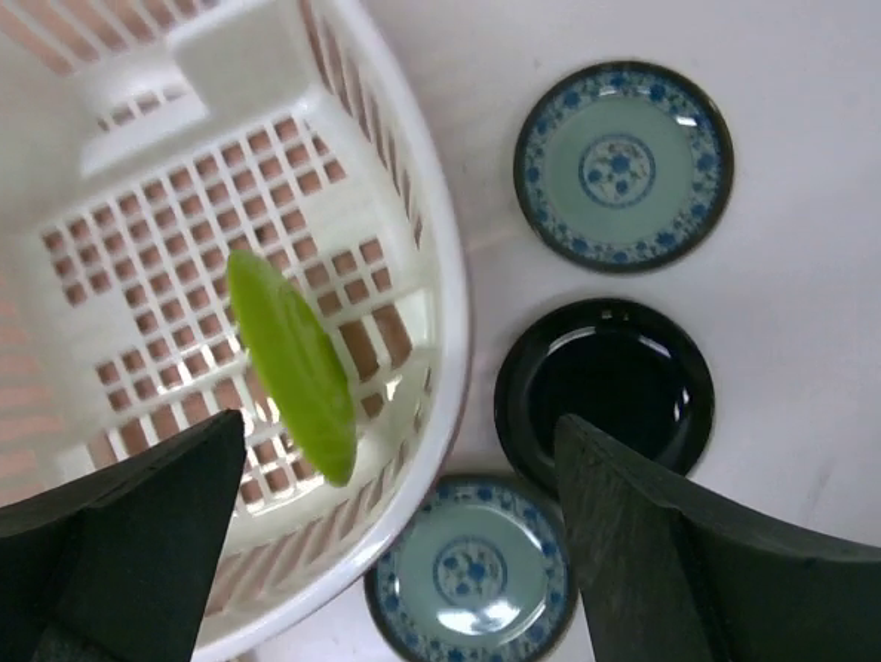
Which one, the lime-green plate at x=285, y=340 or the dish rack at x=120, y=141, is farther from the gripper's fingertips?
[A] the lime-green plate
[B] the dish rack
B
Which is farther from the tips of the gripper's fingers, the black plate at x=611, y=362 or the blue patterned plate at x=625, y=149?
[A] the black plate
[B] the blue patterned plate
B
